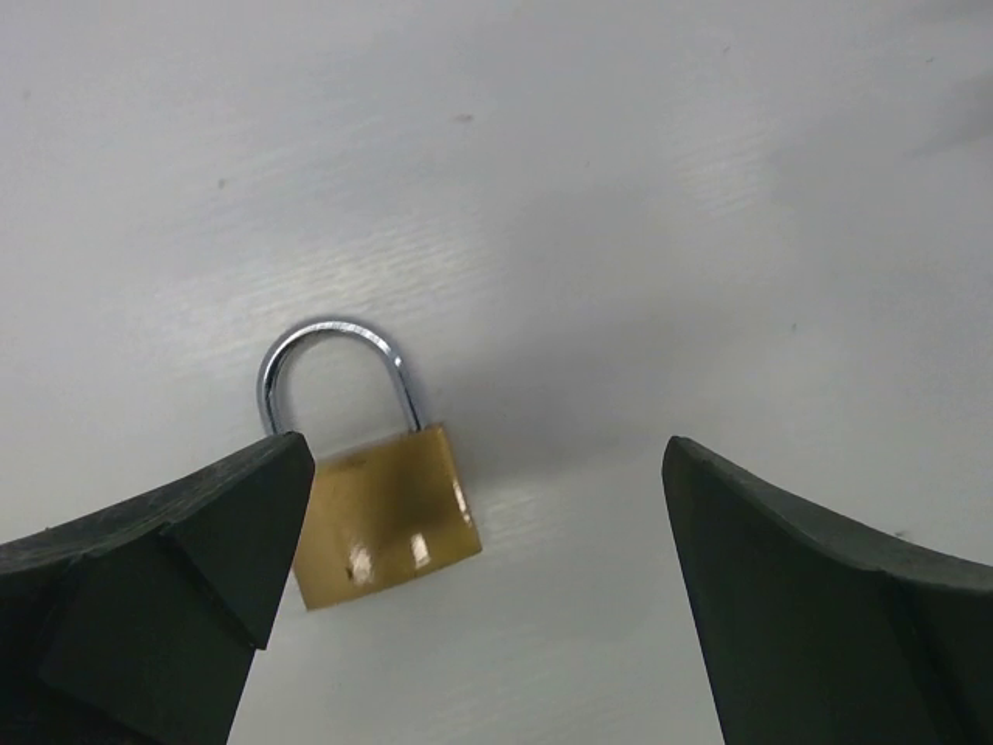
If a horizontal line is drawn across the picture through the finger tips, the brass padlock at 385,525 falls below it.
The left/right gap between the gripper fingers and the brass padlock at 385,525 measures 3.8cm to the left.
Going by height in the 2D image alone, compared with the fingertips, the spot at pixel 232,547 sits lower.
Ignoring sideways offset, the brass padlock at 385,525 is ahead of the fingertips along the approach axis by 1.4cm.
